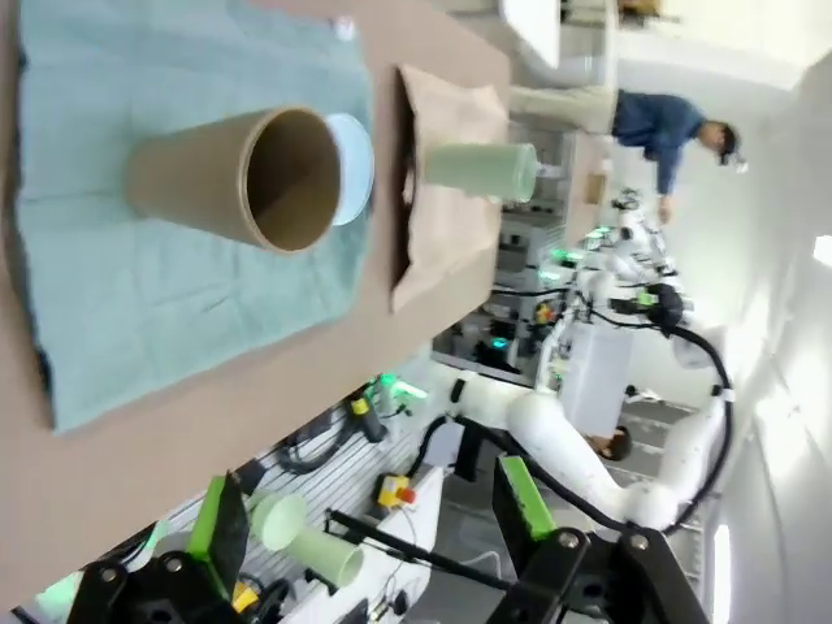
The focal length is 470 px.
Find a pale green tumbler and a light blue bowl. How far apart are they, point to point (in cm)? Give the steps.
Pale green tumbler: pixel (489, 169), depth: about 65.0 cm
Light blue bowl: pixel (359, 174), depth: about 48.7 cm
Difference in the image plane: about 18.1 cm
Depth difference = 65.0 - 48.7 = 16.3 cm
Distance = sqrt(difference in the image plane^2 + depth difference^2) = sqrt(18.1^2 + 16.3^2) = 24.4 cm
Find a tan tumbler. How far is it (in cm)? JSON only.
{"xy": [238, 185], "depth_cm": 22.0}
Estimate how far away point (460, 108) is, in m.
0.765
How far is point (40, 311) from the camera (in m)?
0.260
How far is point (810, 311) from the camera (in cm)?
253.0
